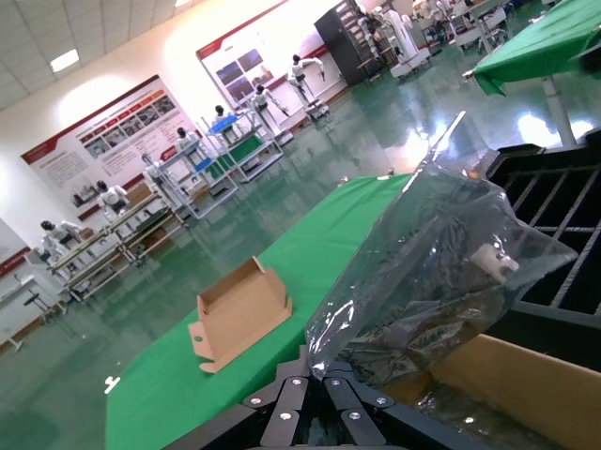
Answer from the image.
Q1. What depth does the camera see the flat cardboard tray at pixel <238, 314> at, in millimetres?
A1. About 1070 mm.

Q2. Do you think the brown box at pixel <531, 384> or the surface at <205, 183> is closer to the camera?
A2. That would be the brown box at pixel <531, 384>.

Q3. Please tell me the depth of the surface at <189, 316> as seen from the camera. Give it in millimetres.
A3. It's about 1316 mm away.

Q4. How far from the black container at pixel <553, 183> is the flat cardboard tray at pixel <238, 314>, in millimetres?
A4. 828 mm or so.

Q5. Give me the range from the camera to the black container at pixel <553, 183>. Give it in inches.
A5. It's roughly 21.8 in from the lens.

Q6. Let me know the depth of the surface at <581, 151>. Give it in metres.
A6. About 0.512 m.

